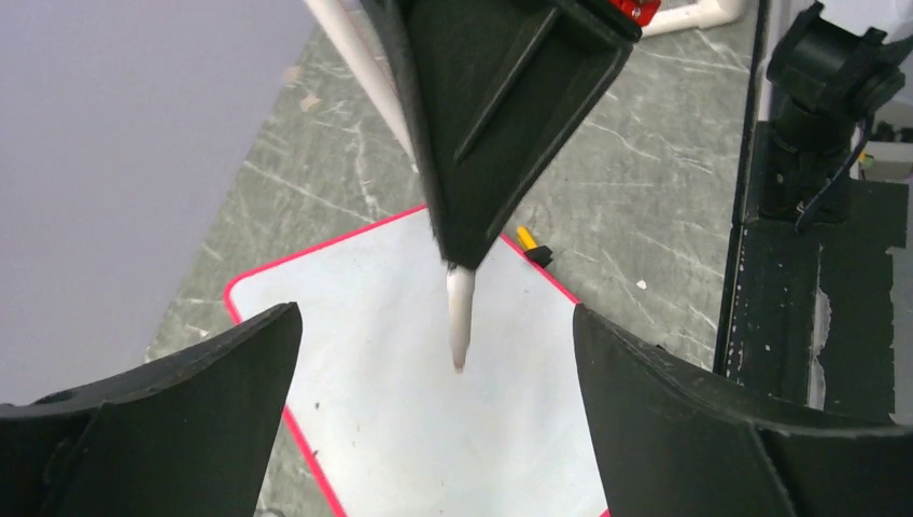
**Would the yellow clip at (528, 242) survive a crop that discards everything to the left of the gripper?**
yes

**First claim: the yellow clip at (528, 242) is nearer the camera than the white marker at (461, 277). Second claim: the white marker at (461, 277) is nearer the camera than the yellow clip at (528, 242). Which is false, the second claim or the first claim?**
the first claim

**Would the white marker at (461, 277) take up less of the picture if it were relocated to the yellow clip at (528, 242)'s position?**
yes

